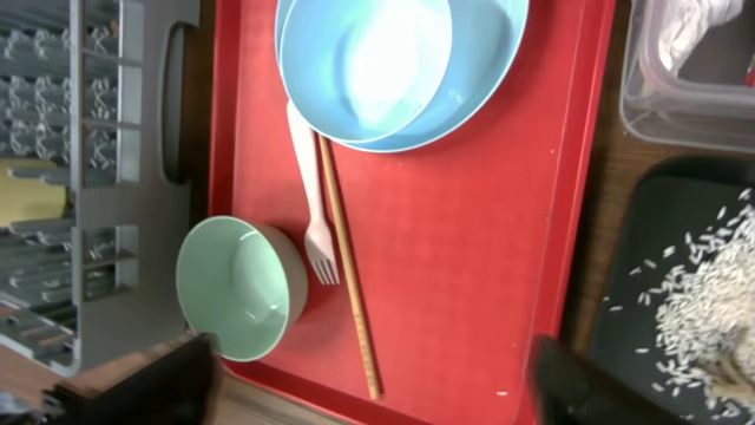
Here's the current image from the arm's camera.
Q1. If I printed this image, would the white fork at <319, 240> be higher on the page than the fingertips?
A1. yes

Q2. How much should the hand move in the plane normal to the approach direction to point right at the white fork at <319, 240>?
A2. 4.6cm left, 8.0cm down

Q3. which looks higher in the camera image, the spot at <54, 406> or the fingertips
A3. the fingertips

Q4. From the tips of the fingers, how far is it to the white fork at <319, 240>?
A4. approx. 22.2cm

